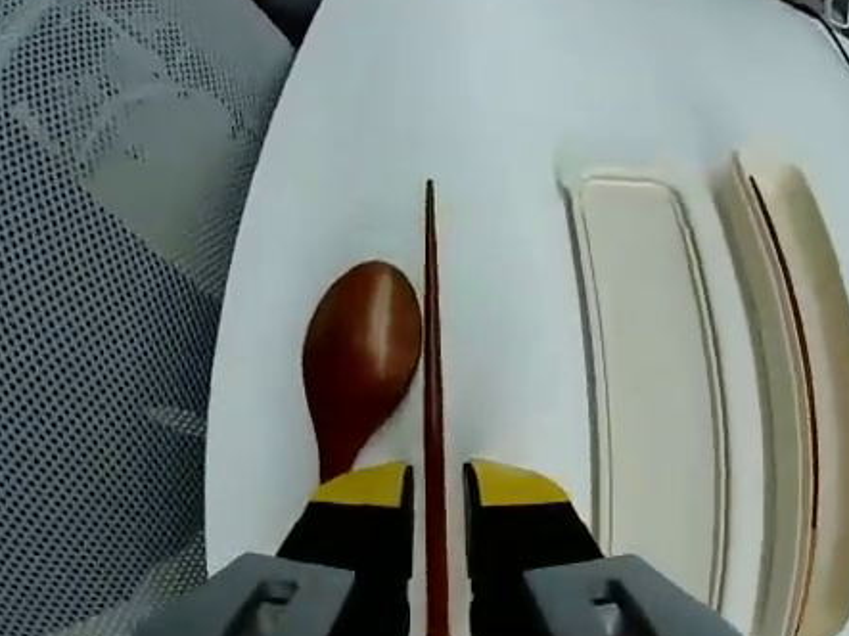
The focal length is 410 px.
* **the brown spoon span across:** 38 mm
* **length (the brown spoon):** 64 mm
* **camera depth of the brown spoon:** 133 mm
